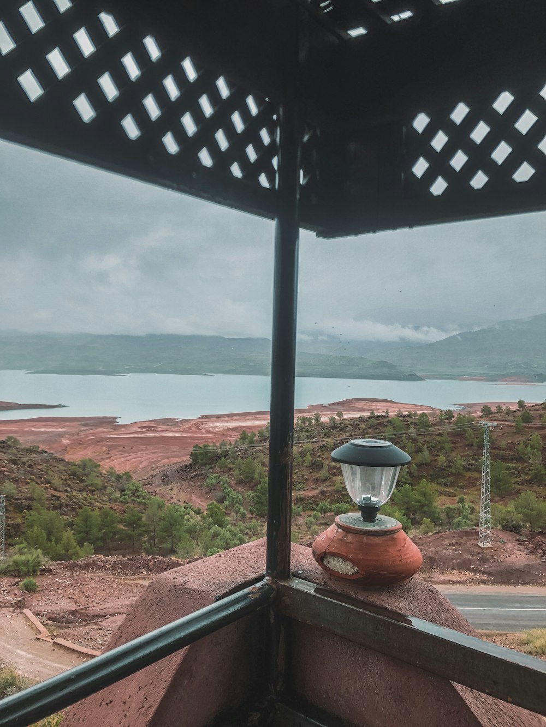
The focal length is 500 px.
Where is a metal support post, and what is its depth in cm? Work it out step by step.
Location: (285, 346)
Edge pixels: (277, 575), (292, 98)
Span in the image = sqrt((292 - 277)**2 + (575 - 98)**2) = 477 px
Actual span ~ 103.0 cm
Distance = focal length * actual span / span in the image = 500 * 103.0 / 477 = 108.0 cm
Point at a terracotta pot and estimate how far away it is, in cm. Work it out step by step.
Location: (368, 550)
Edge pixels: (314, 543), (421, 560)
Span in the image = sqrt((421 - 314)**2 + (560 - 543)**2) = 108 px
Actual span ~ 23.5 cm
Distance = focal length * actual span / span in the image = 500 * 23.5 / 108 = 108.8 cm
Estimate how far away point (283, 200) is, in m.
1.079
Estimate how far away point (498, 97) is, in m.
0.978
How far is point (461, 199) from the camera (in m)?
1.027
